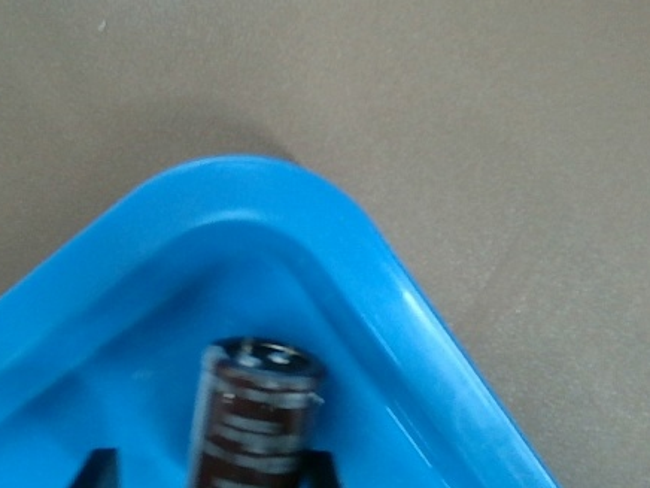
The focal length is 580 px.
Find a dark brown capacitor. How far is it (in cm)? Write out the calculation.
Pixel: (251, 439)
Endpoints: (192, 436), (301, 454)
Size in the image = √((301 - 192)² + (454 - 436)²) = 110 px
Real size ≈ 2.6 cm
Depth = focal length · real size / size in the image = 580 · 2.6 / 110 = 13.7 cm
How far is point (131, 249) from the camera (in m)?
0.125
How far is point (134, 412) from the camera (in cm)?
16.3
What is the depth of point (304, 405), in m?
0.130
